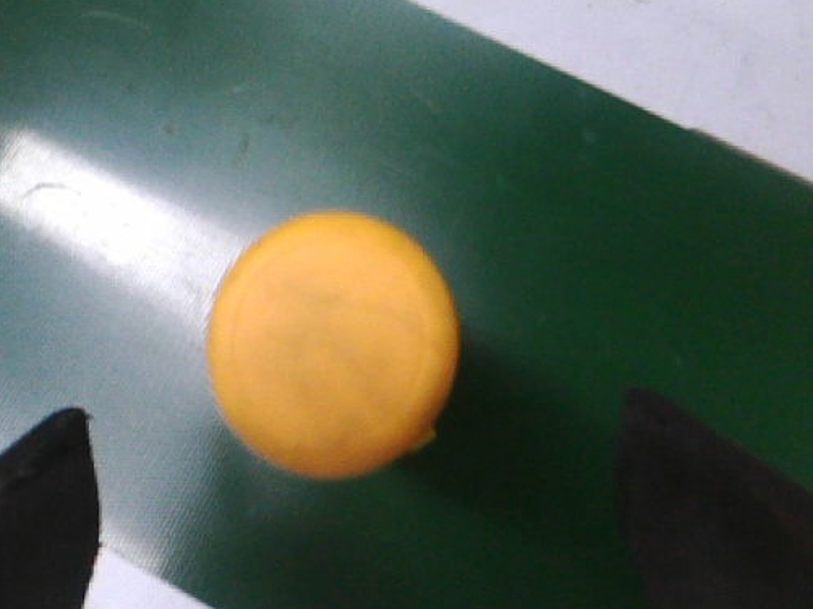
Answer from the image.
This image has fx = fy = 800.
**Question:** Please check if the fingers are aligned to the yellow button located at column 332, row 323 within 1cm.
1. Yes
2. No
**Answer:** 2

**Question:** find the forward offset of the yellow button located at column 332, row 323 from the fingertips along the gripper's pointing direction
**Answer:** 5mm

